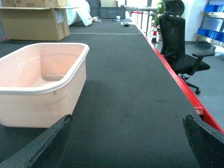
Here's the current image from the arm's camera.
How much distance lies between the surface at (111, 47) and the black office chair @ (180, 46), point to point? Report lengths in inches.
Approximately 35.1 in.
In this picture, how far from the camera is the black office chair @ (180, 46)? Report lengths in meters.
1.523 m, roughly.
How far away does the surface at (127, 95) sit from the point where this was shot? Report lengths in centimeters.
Roughly 50.9 cm from the viewpoint.
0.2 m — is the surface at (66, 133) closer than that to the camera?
yes
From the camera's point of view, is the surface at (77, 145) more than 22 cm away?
yes
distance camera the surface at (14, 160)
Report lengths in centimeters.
Depth: 6.2 cm.
